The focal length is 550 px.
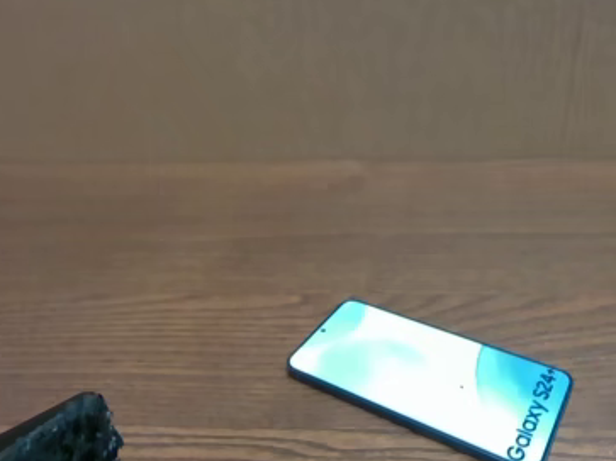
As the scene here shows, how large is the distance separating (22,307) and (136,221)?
0.133 metres

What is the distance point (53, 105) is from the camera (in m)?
0.658

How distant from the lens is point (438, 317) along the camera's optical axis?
37.2cm

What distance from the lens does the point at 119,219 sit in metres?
0.546

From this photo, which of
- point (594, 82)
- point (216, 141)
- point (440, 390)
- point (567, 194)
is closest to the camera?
point (440, 390)

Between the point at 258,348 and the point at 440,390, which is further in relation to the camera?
the point at 258,348

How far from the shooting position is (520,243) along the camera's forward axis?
44.2cm

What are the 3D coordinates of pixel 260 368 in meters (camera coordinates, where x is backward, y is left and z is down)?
(-0.349, 0.028, 0.086)

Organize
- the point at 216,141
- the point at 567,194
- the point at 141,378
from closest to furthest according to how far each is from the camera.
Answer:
the point at 141,378, the point at 567,194, the point at 216,141

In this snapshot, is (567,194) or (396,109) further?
(396,109)

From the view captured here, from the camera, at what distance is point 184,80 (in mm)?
616

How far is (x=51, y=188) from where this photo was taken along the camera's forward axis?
2.053ft

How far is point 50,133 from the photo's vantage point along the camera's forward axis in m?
0.676

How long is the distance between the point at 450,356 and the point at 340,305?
87 mm

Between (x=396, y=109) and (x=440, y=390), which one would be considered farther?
(x=396, y=109)

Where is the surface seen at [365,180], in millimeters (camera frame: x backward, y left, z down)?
(-574, -62, -52)

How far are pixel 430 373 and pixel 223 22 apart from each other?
16.79 inches

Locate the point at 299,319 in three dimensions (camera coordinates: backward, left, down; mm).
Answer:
(-387, 5, 62)

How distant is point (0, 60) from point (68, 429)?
660mm

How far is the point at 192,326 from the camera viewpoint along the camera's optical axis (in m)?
0.392

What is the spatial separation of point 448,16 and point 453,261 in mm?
265

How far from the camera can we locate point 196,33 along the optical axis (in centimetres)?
58.9

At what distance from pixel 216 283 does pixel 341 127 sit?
25.9cm
